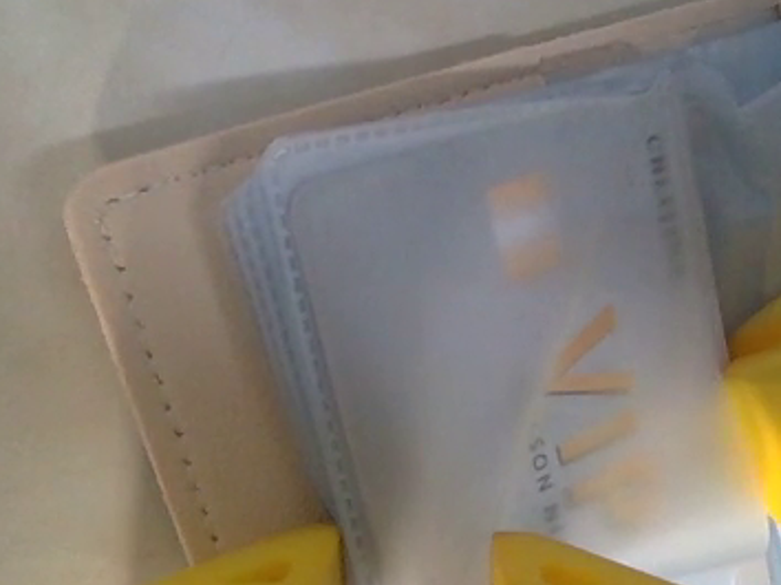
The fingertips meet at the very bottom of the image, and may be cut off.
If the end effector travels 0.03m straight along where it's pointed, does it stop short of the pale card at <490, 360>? no
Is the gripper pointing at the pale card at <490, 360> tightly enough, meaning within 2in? yes
